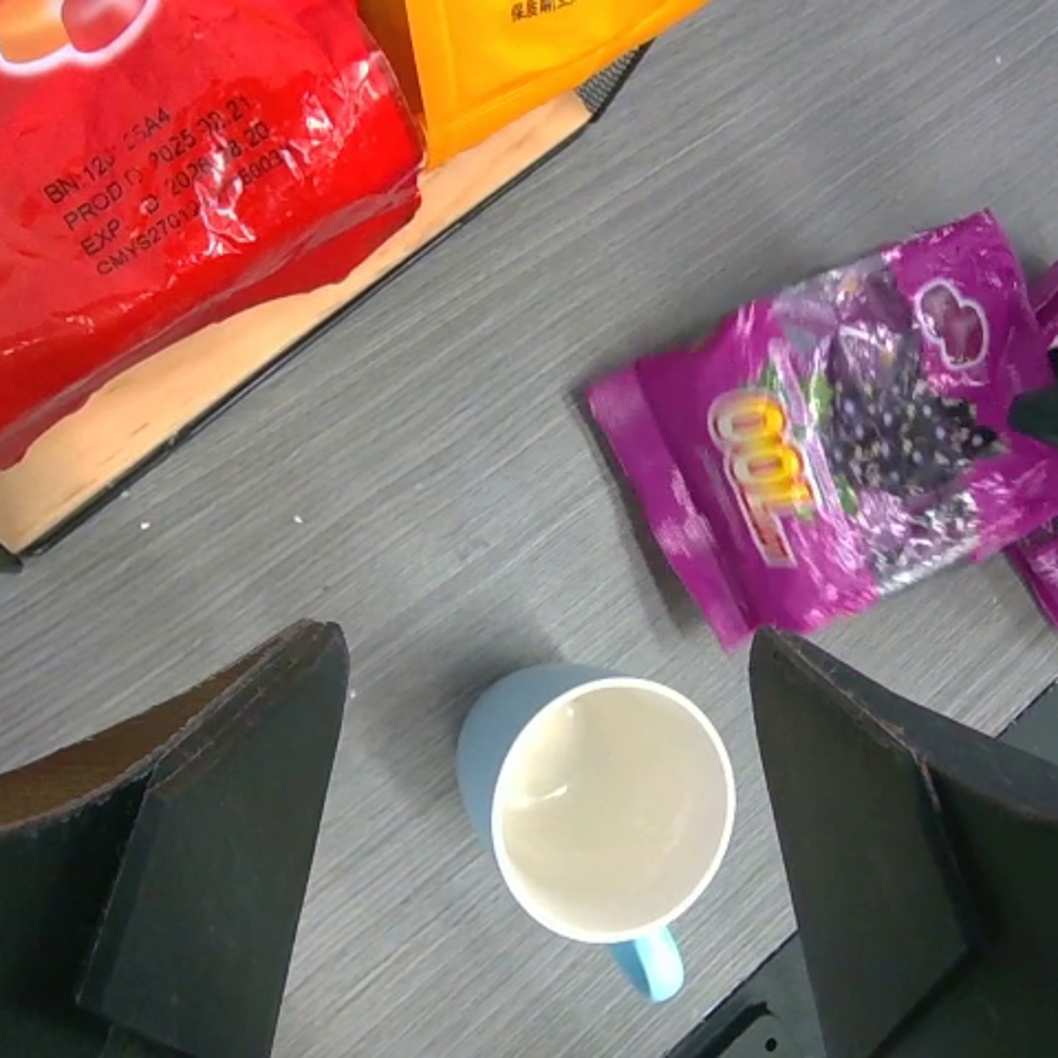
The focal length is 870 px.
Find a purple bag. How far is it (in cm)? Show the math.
Location: (818, 457)
Edges: (650, 522), (1043, 355)
Size in pixels = √((1043 - 650)² + (522 - 355)²) = 427 px
Real size ≈ 16.8 cm
Depth = focal length · real size / size in pixels = 870 · 16.8 / 427 = 34.2 cm
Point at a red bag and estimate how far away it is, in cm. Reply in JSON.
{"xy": [93, 177], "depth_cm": 12.2}
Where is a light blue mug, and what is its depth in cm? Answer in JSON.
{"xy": [594, 770], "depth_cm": 36.6}
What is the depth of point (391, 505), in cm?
35.4
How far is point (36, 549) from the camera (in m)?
0.311
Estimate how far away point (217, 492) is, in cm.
33.3
